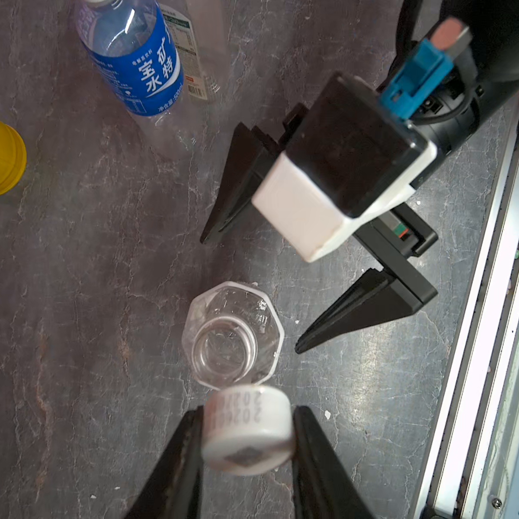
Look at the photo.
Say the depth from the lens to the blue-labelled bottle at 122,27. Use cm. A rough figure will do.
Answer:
20 cm, roughly.
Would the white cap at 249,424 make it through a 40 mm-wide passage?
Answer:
yes
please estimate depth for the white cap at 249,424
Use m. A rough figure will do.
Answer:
It's about 0.08 m away.
